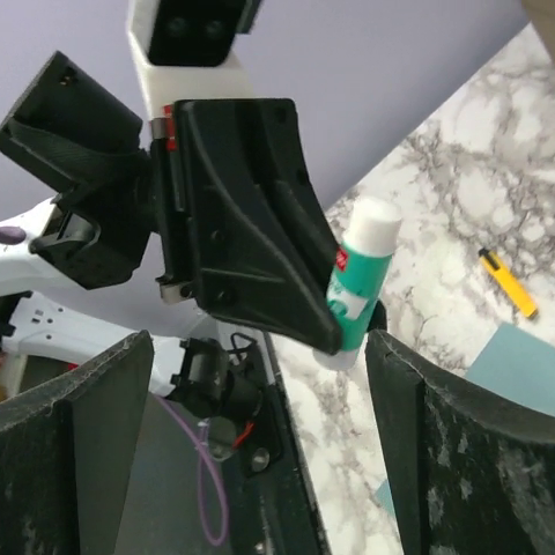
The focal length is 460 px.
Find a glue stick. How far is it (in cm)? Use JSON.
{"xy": [370, 236], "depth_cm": 15.2}
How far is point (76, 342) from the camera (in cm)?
50.6
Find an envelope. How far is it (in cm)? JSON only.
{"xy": [519, 367], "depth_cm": 41.9}
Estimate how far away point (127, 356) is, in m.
0.124
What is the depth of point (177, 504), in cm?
66.6
